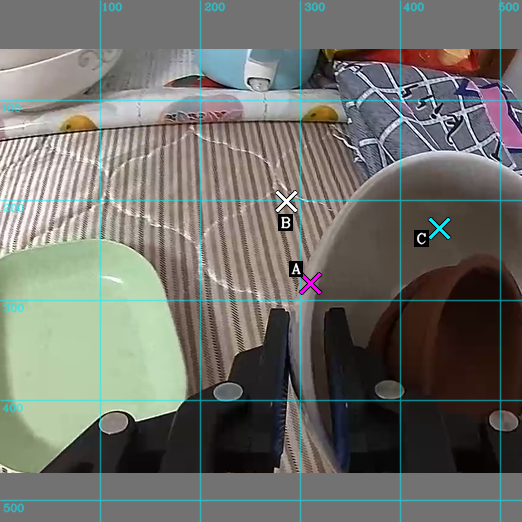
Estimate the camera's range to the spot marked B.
About 31.5 cm

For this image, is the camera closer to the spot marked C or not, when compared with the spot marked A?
No

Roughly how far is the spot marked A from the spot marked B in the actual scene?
About 22.8 cm

